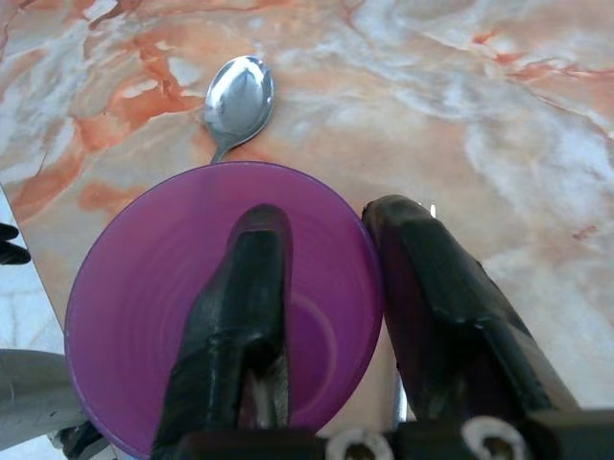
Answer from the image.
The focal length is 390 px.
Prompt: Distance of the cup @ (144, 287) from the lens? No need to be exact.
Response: It's about 12 cm away.

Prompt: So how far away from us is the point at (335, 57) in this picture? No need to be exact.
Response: 25 cm or so.

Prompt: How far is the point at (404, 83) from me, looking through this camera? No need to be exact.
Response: I'd estimate 23 cm.

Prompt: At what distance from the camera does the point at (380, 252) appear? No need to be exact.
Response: Its depth is about 9 cm.

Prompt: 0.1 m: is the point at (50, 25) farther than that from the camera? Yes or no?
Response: yes

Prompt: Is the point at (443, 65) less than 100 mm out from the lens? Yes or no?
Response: no

